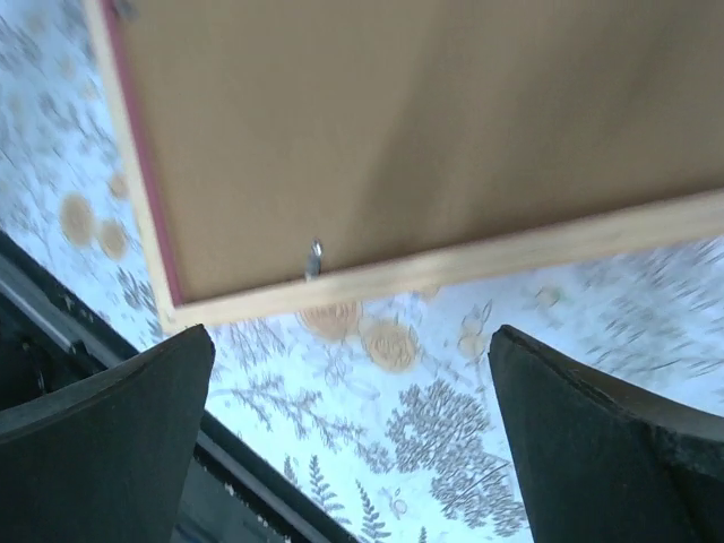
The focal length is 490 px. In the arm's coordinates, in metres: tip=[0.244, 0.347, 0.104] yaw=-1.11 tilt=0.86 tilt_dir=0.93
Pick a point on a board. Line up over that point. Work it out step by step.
Board: pixel (433, 125)
Spot straight below the gripper: (446, 290)
Offset right in the picture: about -0.006 m
Offset up in the picture: about 0.077 m
Picture right, in the arm's axes = (cos(yaw), sin(yaw)) = (cos(-1.11), sin(-1.11)) = (0.445, -0.896)
Picture up, in the arm's axes = (-sin(yaw), cos(yaw)) = (0.896, 0.445)
Move = offset right * picture right + offset up * picture up = -0.006 * (0.445, -0.896) + 0.077 * (0.896, 0.445) = (0.066, 0.040) m
Goal = tip + move = (0.244, 0.347) + (0.066, 0.040) = (0.310, 0.387) m
Distance to move = sqrt(0.066^2 + 0.040^2) = 0.077 m
Lined up to begin with (within 0.02 m)? 0.077 >= 0.02, so no
